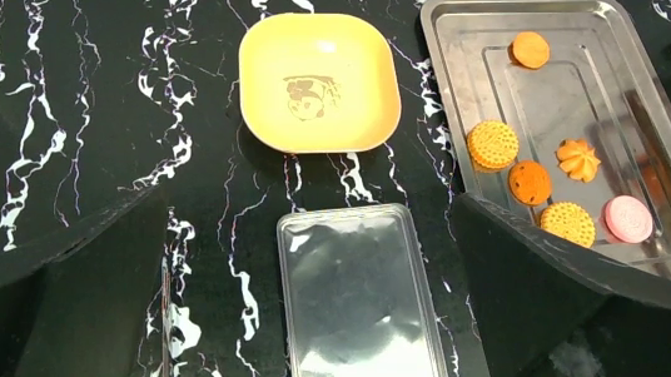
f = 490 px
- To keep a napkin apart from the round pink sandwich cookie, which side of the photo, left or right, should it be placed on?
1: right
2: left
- 2
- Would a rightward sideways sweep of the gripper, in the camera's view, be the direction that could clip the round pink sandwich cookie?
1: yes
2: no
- 1
